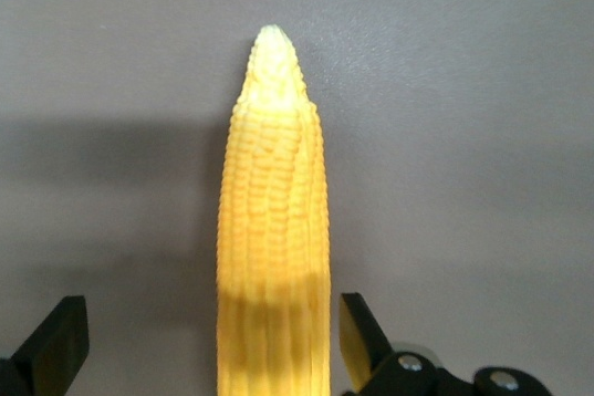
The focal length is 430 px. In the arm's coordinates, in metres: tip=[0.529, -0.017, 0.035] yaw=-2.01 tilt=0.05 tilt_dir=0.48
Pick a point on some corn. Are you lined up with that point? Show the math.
Corn: at (273, 216)
Going straight down, the gripper lands at: (214, 301)
Gap right in the image ≈ 0.023 m
Gap up in the image ≈ 0.036 m
Image right, in the arm's axes = (cos(yaw), sin(yaw)) = (cos(-2.01), sin(-2.01)) = (-0.425, -0.905)
Image up, in the arm's axes = (-sin(yaw), cos(yaw)) = (0.905, -0.425)
Move = gap right * image right + gap up * image up = 0.023 * (-0.425, -0.905) + 0.036 * (0.905, -0.425) = (0.023, -0.036) m
Goal = tip + move = (0.529, -0.017) + (0.023, -0.036) = (0.552, -0.053) m
Distance to move = sqrt(0.023^2 + (-0.036)^2) = 0.043 m
Lined up (within 0.02 m)? 0.043 >= 0.02, so no
